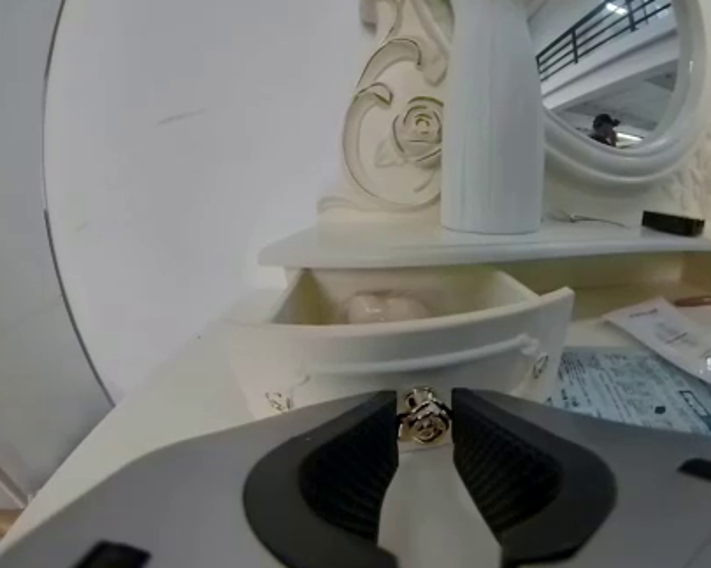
Q: how far the little metal knob @ 422,419 from pixel 355,137
In millimeters, please.
A: 261 millimetres
Q: What's the z-distance of pixel 355,137 from the camera, in millimeters?
A: 256 millimetres
Q: Tell which is farther away: pixel 576,355 or the little metal knob @ 422,419.
A: pixel 576,355
Q: Which of pixel 518,163 and pixel 316,120 is at the greater distance from the camera?
A: pixel 316,120
Q: What's the additional depth of pixel 309,232 compared with pixel 237,439, in millimeters?
A: 178 millimetres
